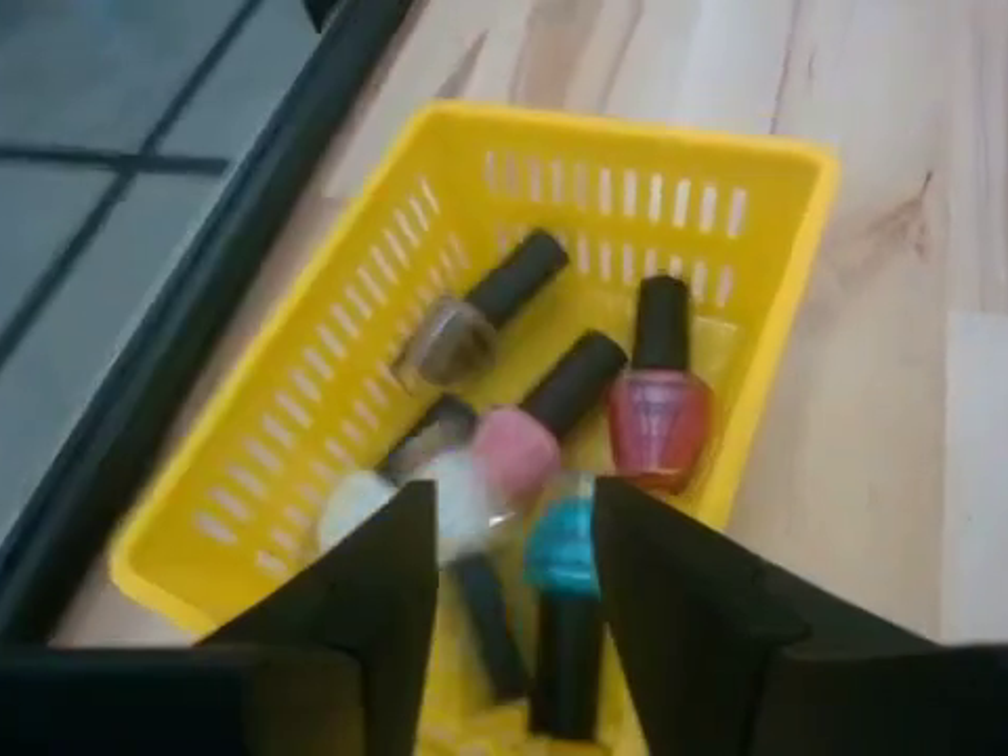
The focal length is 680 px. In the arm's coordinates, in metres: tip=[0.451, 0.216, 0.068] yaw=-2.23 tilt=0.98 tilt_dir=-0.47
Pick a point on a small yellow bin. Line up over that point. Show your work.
Small yellow bin: pixel (416, 339)
Spot straight below the gripper: (573, 603)
Offset right in the picture: about -0.036 m
Offset up in the picture: about 0.078 m
Picture right, in the arm's axes = (cos(yaw), sin(yaw)) = (cos(-2.23), sin(-2.23)) = (-0.612, -0.790)
Picture up, in the arm's axes = (-sin(yaw), cos(yaw)) = (0.790, -0.612)
Move = offset right * picture right + offset up * picture up = -0.036 * (-0.612, -0.790) + 0.078 * (0.790, -0.612) = (0.084, -0.019) m
Goal = tip + move = (0.451, 0.216) + (0.084, -0.019) = (0.535, 0.197) m
Length of the move = sqrt(0.084^2 + (-0.019)^2) = 0.086 m
Lined up before moving (within 0.02 m)? 0.086 >= 0.02, so no
